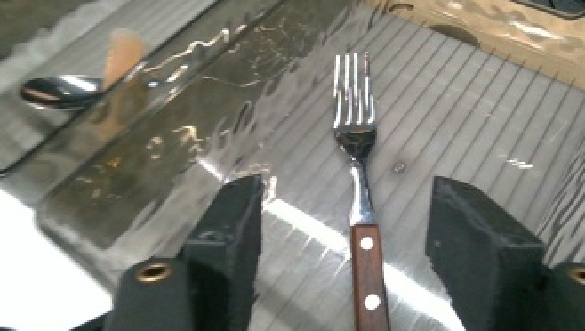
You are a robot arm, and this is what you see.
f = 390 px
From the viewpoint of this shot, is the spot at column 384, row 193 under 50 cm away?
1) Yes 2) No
1)
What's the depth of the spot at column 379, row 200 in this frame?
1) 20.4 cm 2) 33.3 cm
1)
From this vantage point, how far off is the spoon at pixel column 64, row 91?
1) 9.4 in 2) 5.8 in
1)
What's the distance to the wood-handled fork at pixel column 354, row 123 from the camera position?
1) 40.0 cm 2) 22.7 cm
2)
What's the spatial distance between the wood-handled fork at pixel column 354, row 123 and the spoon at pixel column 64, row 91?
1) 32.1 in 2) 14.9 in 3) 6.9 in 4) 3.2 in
3)
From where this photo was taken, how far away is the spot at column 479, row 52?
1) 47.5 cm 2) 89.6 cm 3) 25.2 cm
3)
